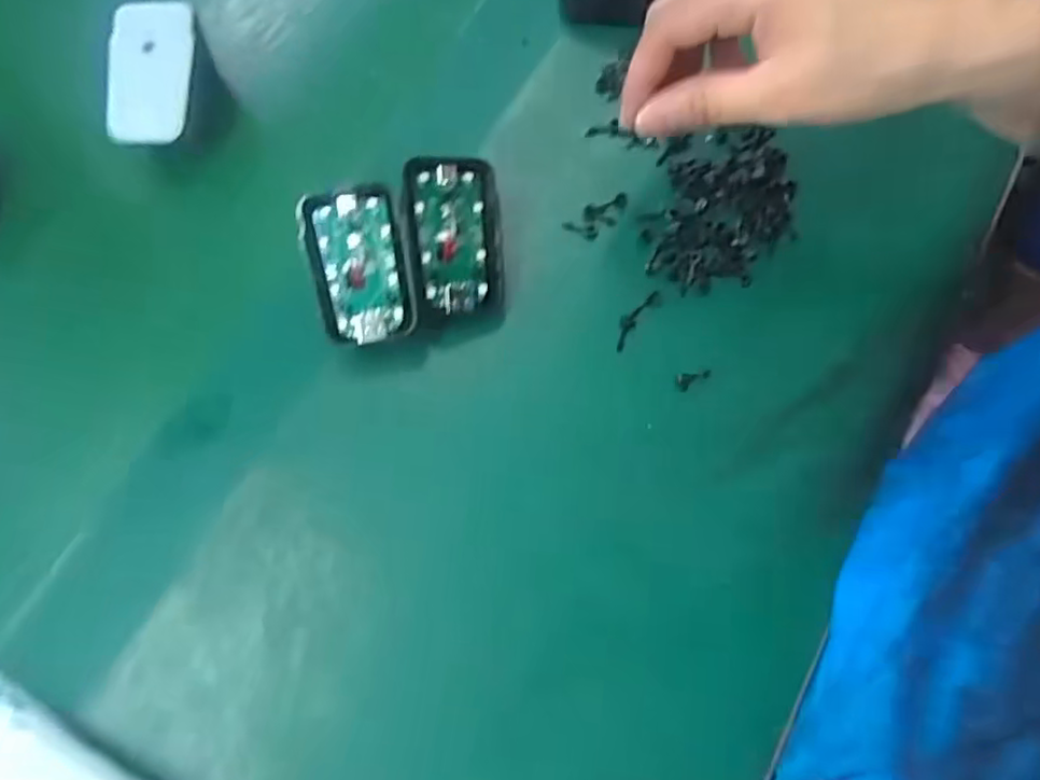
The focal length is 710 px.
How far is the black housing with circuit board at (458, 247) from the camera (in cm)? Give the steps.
Endpoints: (444, 156), (460, 316)
Actual size ≈ 7.3 cm
Apparent size = √((460 − 444)² + (316 − 156)²) = 161 px
Depth = focal length × actual size ÷ apparent size = 710 × 7.3 ÷ 161 = 32.2 cm
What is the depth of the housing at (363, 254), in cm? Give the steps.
Endpoints: (340, 189), (372, 344)
Actual size ≈ 7.1 cm
Apparent size = √((372 − 340)² + (344 − 189)²) = 158 px
Depth = focal length × actual size ÷ apparent size = 710 × 7.1 ÷ 158 = 31.9 cm
